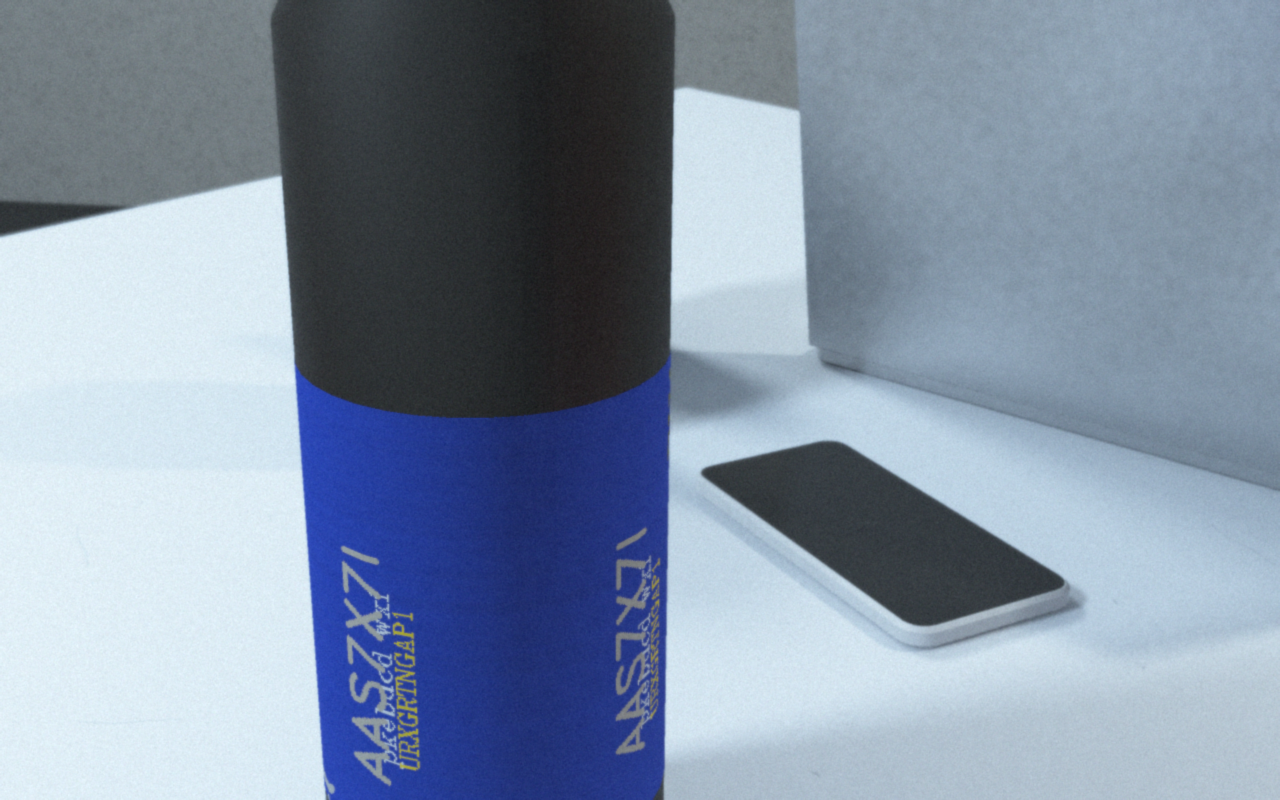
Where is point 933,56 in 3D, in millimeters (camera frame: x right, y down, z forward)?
(121, -142, 728)

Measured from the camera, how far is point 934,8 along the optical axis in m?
0.718

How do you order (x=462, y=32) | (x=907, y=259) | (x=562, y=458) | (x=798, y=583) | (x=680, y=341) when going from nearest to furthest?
(x=462, y=32) < (x=562, y=458) < (x=798, y=583) < (x=907, y=259) < (x=680, y=341)

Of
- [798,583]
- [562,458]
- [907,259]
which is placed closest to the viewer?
[562,458]

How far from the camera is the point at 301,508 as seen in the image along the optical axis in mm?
689

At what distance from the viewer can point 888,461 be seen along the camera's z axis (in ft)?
2.411

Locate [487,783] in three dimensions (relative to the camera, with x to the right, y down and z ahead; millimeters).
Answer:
(-35, 89, 409)

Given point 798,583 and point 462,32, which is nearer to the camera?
point 462,32

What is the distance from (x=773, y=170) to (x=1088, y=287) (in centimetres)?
46.9

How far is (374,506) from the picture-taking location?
0.388 meters

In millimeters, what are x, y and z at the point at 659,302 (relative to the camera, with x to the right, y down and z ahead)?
(4, -22, 394)

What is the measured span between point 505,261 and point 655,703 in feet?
0.425

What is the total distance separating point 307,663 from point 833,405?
11.82 inches

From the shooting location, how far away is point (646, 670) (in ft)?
1.392

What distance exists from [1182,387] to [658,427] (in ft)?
1.245

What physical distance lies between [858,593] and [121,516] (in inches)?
11.24

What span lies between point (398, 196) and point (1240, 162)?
1.348 ft

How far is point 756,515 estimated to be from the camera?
0.668m

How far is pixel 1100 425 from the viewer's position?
752mm

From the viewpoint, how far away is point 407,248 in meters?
0.361

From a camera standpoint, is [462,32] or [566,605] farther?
[566,605]

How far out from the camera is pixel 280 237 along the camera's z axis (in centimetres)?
102.4

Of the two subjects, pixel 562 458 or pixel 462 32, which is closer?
pixel 462 32
